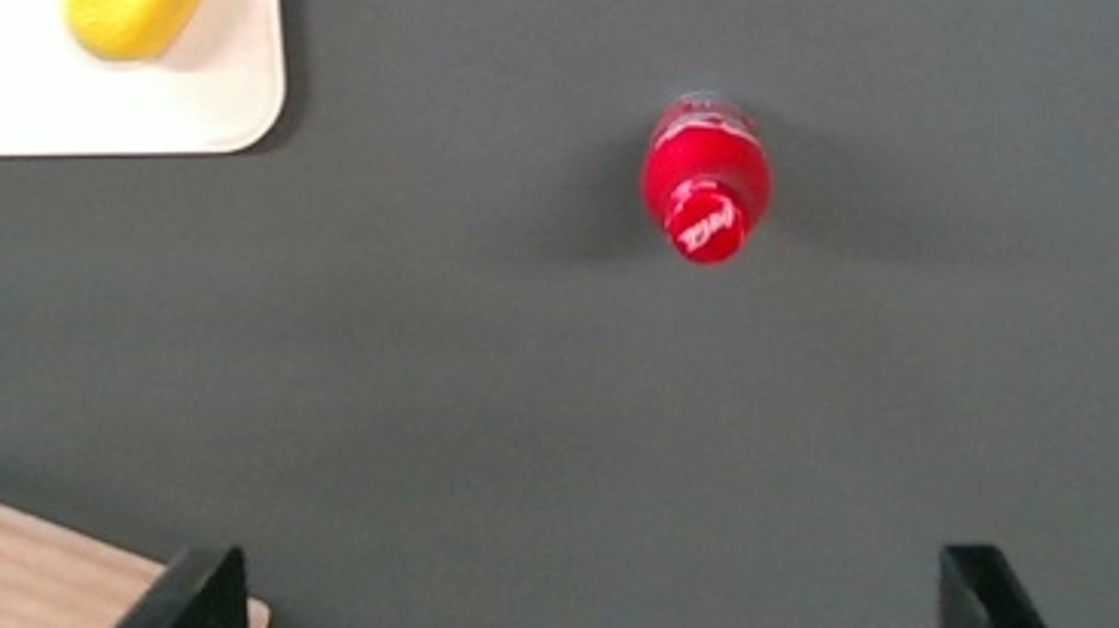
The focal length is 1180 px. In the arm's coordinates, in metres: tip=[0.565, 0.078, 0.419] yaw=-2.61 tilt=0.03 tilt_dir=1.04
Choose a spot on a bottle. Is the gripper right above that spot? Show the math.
Bottle: pixel (705, 175)
Where the gripper would land: (655, 195)
Gap right in the picture ≈ 0.018 m
Gap up in the picture ≈ 0.010 m
Picture right, in the arm's axes = (cos(yaw), sin(yaw)) = (cos(-2.61), sin(-2.61)) = (-0.862, -0.507)
Picture up, in the arm's axes = (-sin(yaw), cos(yaw)) = (0.507, -0.862)
Move = gap right * picture right + gap up * picture up = 0.018 * (-0.862, -0.507) + 0.010 * (0.507, -0.862) = (-0.010, -0.018) m
Goal = tip + move = (0.565, 0.078) + (-0.010, -0.018) = (0.555, 0.060) m
Length of the move = sqrt((-0.010)^2 + (-0.018)^2) = 0.021 m
Lined up (within 0.02 m)? 0.021 >= 0.02, so no
